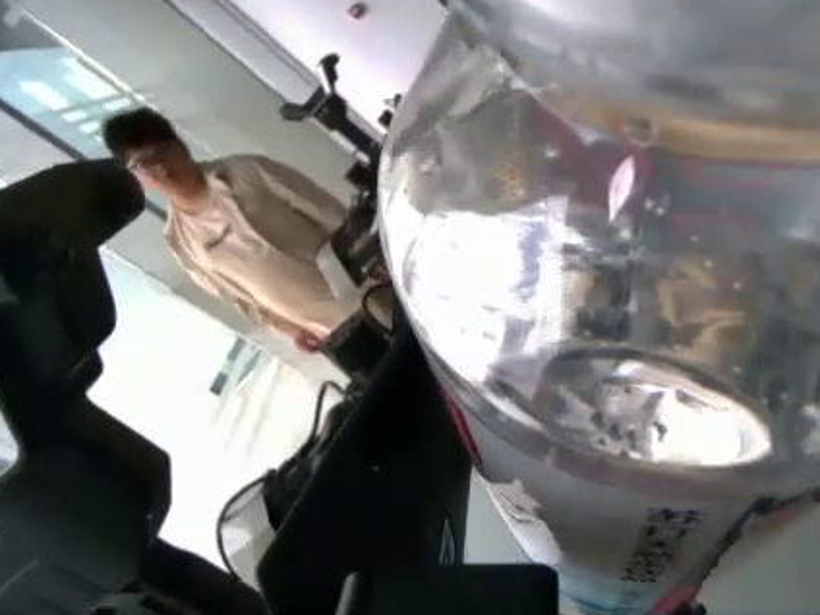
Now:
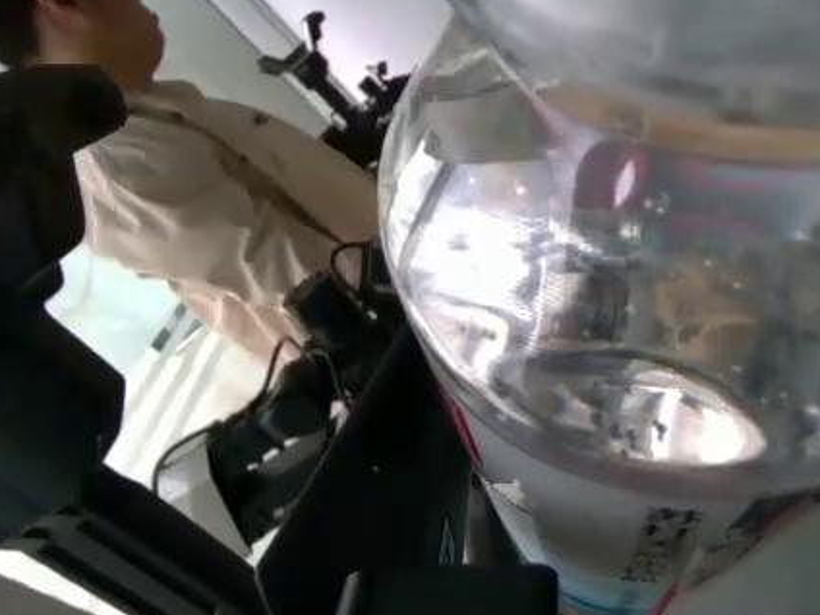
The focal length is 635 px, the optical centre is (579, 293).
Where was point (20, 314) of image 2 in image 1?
[62, 408]
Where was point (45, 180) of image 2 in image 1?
[75, 276]
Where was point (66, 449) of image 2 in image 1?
[118, 531]
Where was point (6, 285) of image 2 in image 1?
[47, 383]
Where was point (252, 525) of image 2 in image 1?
hidden
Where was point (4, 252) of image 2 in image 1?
[48, 350]
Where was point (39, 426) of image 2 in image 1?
[97, 510]
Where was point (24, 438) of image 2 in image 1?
[84, 522]
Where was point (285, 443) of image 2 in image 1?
hidden
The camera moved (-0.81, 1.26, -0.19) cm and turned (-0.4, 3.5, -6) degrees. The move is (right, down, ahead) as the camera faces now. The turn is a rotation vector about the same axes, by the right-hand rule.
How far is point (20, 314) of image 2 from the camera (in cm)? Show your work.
In image 1: (62, 408)
Lens distortion: too large to triangulate
Depth ≈ 23.2 cm
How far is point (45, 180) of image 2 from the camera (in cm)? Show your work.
In image 1: (75, 276)
Lens distortion: too large to triangulate
Depth ≈ 22.6 cm
